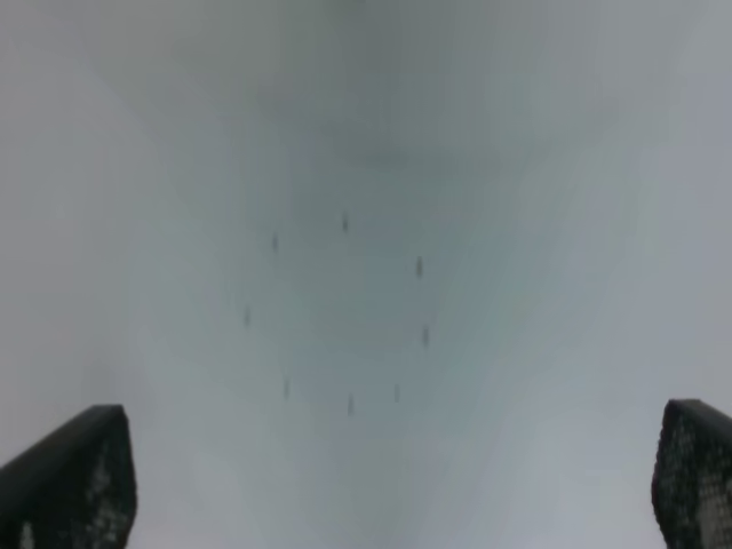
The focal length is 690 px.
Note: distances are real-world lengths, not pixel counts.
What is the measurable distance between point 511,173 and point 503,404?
9.6 centimetres

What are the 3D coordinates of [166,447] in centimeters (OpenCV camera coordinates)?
(-8.6, 7.3, 29.8)

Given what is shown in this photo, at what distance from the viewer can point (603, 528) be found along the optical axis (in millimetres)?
302

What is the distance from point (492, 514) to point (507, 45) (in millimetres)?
193

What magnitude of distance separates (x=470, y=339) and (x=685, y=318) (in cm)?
8.7

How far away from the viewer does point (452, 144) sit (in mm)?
274

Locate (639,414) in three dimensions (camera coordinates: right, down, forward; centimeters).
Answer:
(11.3, 5.8, 29.2)

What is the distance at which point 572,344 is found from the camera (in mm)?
288

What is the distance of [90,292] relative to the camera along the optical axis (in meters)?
0.29

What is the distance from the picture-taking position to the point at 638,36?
266mm

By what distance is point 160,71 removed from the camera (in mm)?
270

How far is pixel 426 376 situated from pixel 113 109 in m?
0.16

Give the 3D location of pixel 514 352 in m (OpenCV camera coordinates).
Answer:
(0.060, 0.032, 0.289)

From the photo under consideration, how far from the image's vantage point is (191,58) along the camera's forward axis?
10.60 inches

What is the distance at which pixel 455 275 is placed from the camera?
0.928 feet

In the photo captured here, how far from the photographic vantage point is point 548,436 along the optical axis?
295 millimetres

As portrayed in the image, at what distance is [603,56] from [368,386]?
159 millimetres

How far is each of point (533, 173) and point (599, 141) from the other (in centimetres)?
2.8
